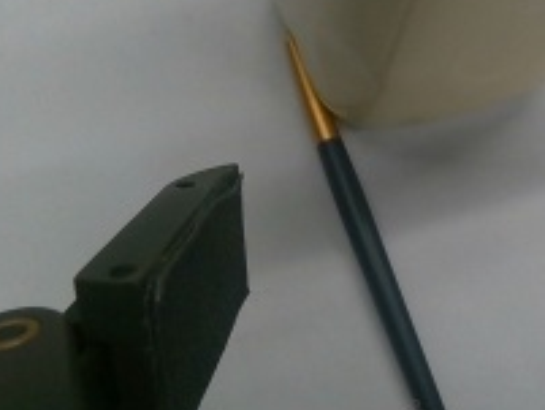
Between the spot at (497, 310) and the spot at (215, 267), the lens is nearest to the spot at (215, 267).
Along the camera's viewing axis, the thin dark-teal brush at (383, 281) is fifteen centimetres out.
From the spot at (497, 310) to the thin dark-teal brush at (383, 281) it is three centimetres.
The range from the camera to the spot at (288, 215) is sixteen centimetres.
